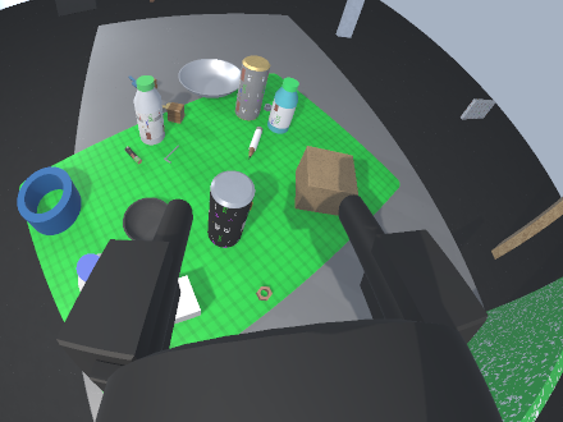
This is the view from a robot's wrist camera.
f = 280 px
Q: If I'm looking through this camera, how far away is the bowl at <143, 219>? Reply in plain English.
A: I'd say 40.7 cm.
Q: Is the camera more than 17 cm away from the block at <187, 302>?
A: Yes.
Q: Which one's nearer, the spot at <4, 106> or the bottle at <149, 111>? Reply in plain English.
A: The bottle at <149, 111>, it seems.
Q: So which is further, the can at <229, 207> or the box at <324, 180>? Reply in plain English.
A: The box is the more distant one.
Q: Does the camera see the nut at <266, 289> at a greater distance than the spot at <394, 118>?
A: No.
Q: Determine the distance from the nut at <266, 289> to the box at <324, 180>. Reply in plain English.
A: About 18.7 cm, straight-line.
Q: what's the gap in depth from the battery at <133, 155> to the spot at <476, 200>
Reply in plain English.
A: Depth difference is 148.3 cm.
